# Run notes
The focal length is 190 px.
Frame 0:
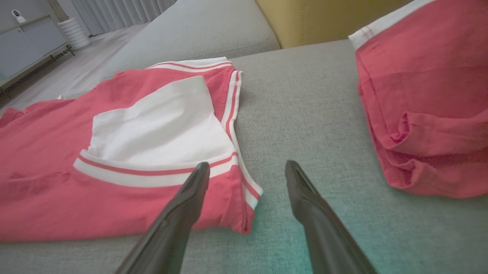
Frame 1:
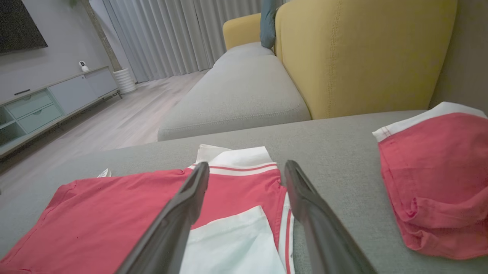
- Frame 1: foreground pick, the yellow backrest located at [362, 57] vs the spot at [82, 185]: The spot at [82, 185].
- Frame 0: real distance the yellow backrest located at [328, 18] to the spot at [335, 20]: 1.6 centimetres.
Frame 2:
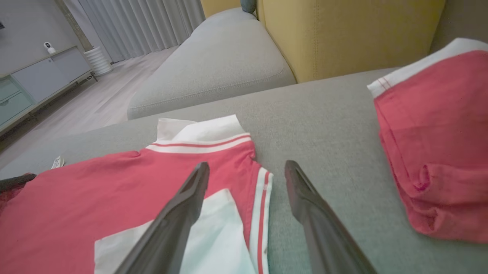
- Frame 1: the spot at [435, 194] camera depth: 18.1 centimetres.
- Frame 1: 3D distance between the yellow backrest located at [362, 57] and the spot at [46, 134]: 304.5 centimetres.
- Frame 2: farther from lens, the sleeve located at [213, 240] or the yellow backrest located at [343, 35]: The yellow backrest.
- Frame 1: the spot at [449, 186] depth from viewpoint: 17.9 centimetres.
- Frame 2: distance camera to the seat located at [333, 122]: 24.4 centimetres.
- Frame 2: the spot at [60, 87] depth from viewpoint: 207.9 centimetres.
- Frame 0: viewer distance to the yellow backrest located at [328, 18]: 40.1 centimetres.
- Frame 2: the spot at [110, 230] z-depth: 19.4 centimetres.
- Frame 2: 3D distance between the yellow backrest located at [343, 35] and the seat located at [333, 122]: 29.3 centimetres.
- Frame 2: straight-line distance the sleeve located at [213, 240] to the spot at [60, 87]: 295.9 centimetres.
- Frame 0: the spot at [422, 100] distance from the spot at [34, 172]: 33.9 centimetres.
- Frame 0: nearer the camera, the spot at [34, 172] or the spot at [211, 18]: The spot at [34, 172].
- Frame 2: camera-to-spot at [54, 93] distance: 200.0 centimetres.
